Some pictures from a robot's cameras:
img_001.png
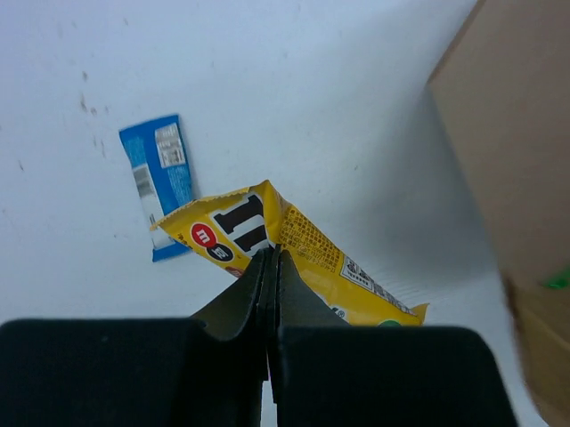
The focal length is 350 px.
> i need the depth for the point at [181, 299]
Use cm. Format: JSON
{"answer_cm": 35.5}
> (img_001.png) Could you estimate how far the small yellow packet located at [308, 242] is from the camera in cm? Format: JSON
{"answer_cm": 14.3}
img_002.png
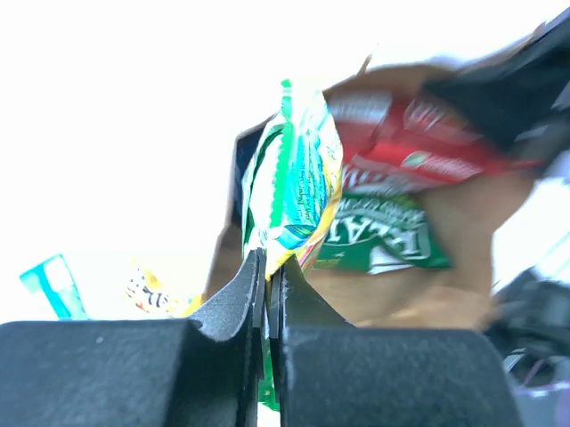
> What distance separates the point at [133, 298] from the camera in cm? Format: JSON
{"answer_cm": 48.1}
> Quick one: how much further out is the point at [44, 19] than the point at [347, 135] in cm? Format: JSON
{"answer_cm": 23.3}
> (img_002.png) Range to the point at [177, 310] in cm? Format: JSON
{"answer_cm": 48.3}
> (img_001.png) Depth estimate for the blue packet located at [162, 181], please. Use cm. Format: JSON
{"answer_cm": 34.3}
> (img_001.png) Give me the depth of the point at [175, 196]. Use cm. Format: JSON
{"answer_cm": 34.2}
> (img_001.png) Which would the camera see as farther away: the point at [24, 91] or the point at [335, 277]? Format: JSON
{"answer": "point at [24, 91]"}
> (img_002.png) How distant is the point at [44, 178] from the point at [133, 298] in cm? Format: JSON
{"answer_cm": 22.9}
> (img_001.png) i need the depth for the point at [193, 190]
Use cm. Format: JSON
{"answer_cm": 35.3}
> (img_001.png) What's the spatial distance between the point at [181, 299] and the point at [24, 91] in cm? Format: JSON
{"answer_cm": 27.3}
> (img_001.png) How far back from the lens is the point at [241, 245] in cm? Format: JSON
{"answer_cm": 14.5}
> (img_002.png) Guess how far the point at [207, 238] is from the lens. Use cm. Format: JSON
{"answer_cm": 51.1}
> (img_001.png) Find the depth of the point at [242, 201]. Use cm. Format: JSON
{"answer_cm": 13.6}
